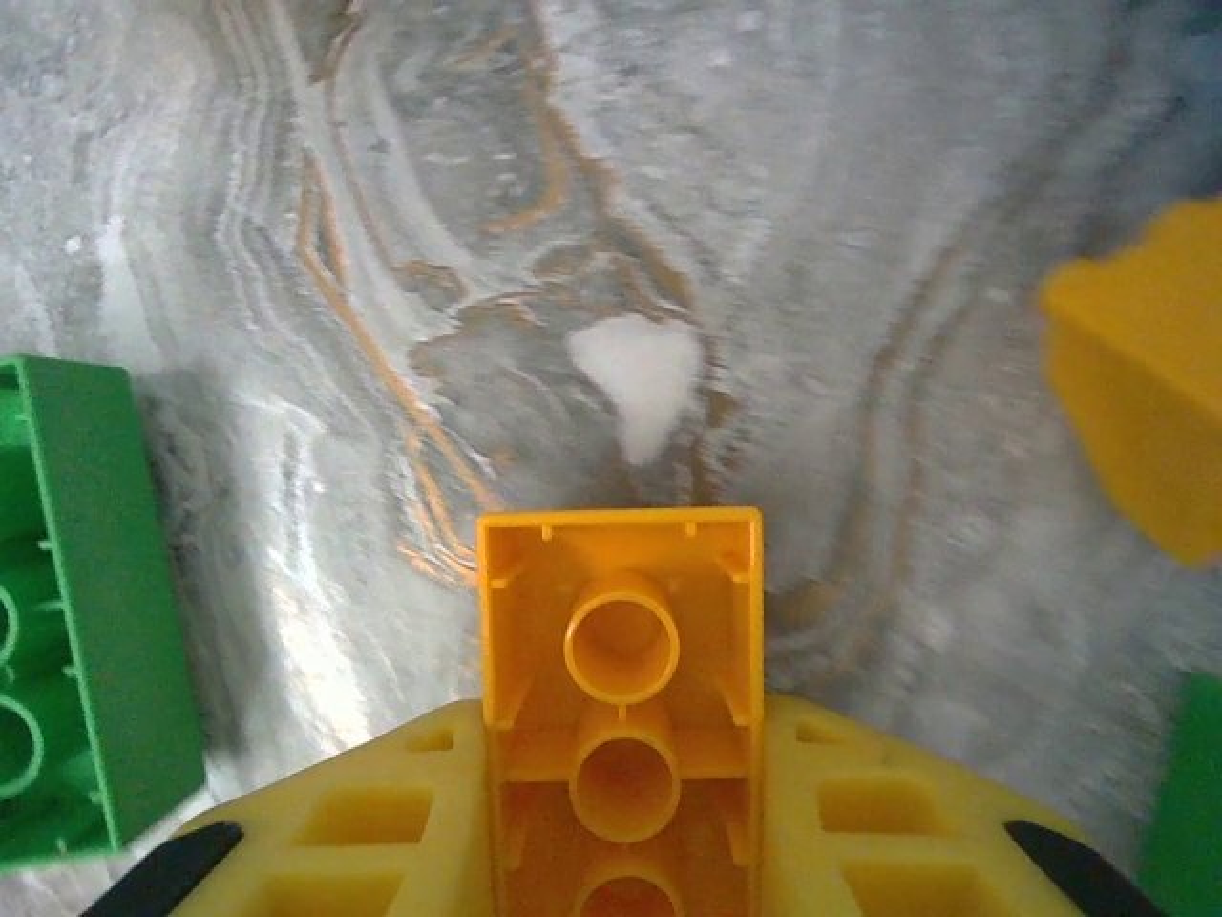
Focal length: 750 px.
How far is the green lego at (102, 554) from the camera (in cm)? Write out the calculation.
Physical span ≈ 6.4 cm
Endpoints: (102, 367), (102, 853)
Apparent span = 853 − 367 = 486 px
Depth = focal length × physical span ÷ apparent span = 750 × 6.4 ÷ 486 = 9.9 cm
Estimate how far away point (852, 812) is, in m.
0.07
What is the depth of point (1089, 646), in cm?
10.8
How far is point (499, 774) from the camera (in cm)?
7.2
